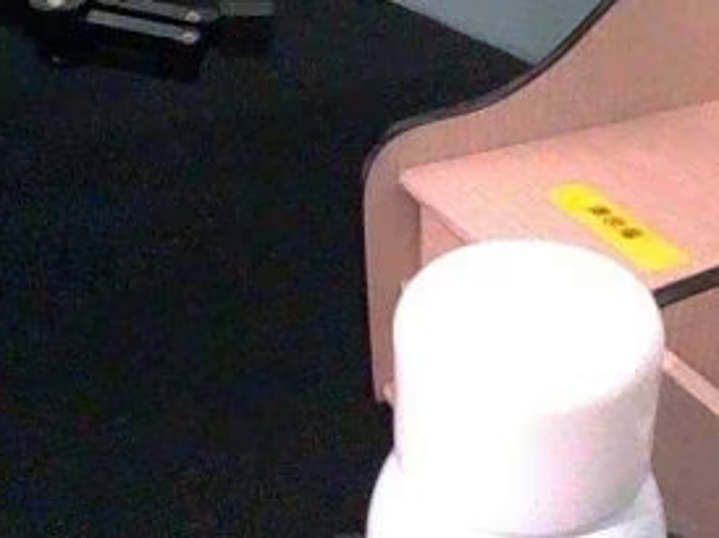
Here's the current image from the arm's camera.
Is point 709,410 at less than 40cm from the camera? Yep.
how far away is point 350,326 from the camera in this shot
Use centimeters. Around 38.4cm.
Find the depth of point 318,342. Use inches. Around 14.8in.
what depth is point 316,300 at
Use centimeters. Around 40.1cm.
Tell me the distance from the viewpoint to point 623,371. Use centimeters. Around 11.2cm.
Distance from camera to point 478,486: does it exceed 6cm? Yep.
